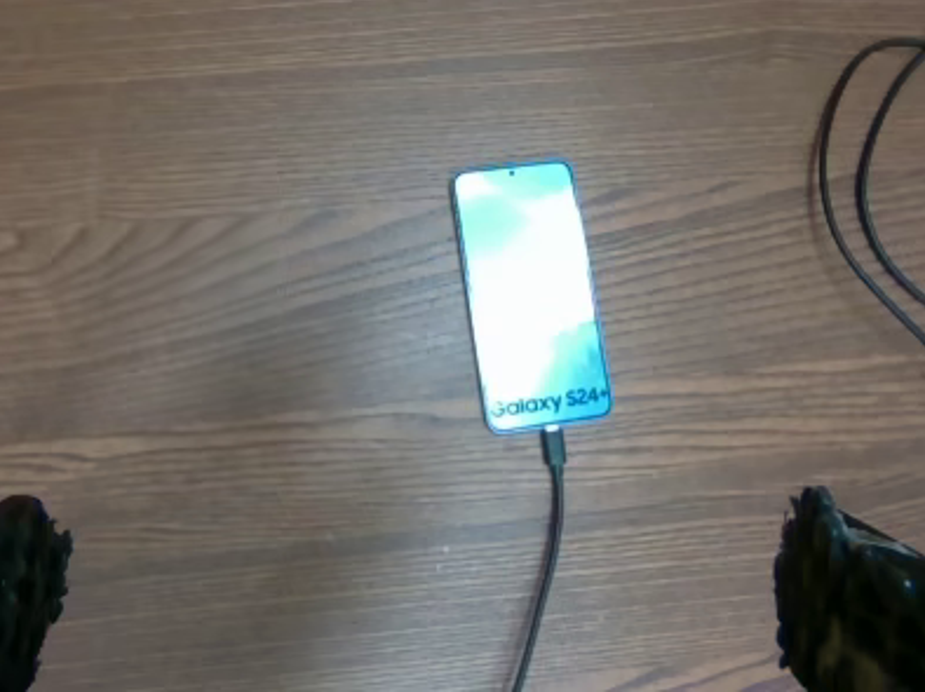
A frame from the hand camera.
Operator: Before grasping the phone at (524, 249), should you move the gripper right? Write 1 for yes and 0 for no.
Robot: 1
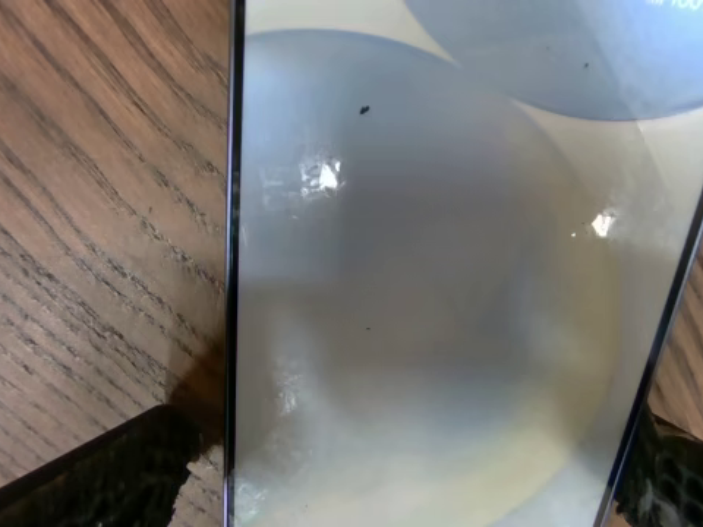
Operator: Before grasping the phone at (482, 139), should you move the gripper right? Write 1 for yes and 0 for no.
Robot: 1
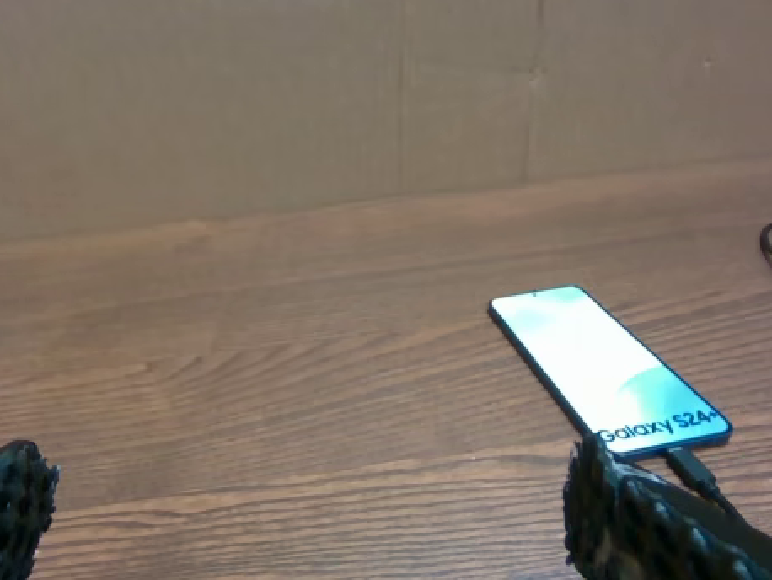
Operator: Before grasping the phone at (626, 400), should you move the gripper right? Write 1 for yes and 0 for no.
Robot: 1
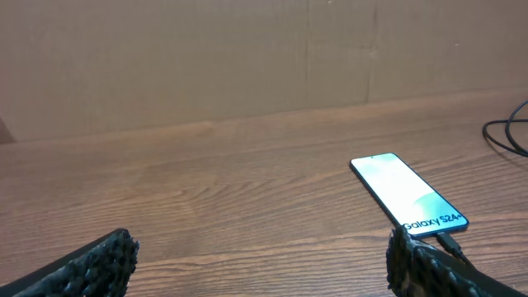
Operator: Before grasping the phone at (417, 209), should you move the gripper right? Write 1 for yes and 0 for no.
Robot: 1
